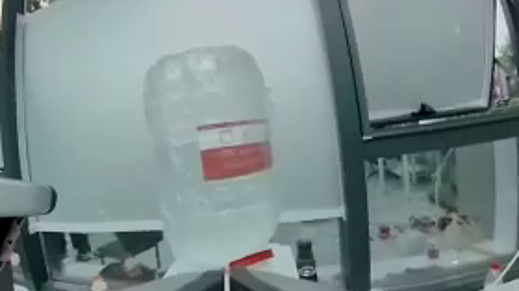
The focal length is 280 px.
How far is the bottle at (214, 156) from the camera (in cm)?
53.6
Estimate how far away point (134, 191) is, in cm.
123.8
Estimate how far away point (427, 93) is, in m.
1.055
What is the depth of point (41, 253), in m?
1.384
